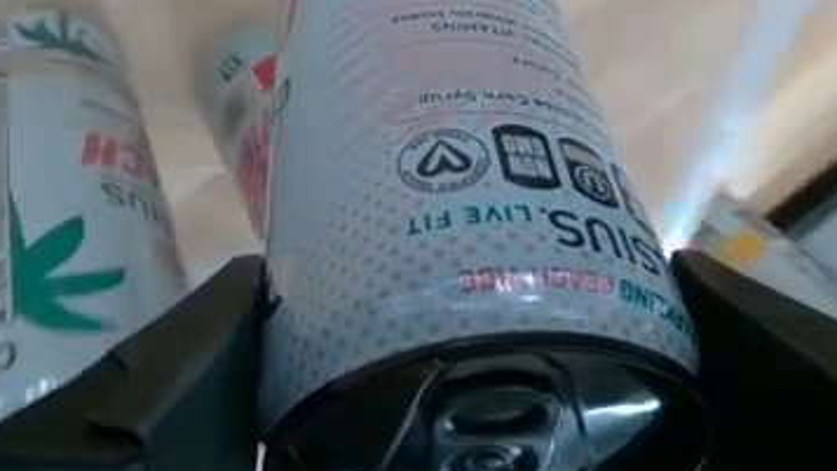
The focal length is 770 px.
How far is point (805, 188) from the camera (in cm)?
48.9
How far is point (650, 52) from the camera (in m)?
0.360
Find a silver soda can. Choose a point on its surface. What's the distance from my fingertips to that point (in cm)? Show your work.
Where the fingertips would meet: pixel (468, 297), depth ≈ 10.9 cm
Silver soda can: pixel (486, 418), depth ≈ 8.7 cm
Ahead = object depth − fingertip depth = 8.7 − 10.9 = -2.2 cm
Right of the fingertips ≈ 0.0 cm
Down from the fingertips ≈ 1.0 cm
Total distance = √(ahead² + right² + down²) = √((-2.2)² + 0.0² + 1.0²) = 2.4 cm
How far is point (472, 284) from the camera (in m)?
0.081
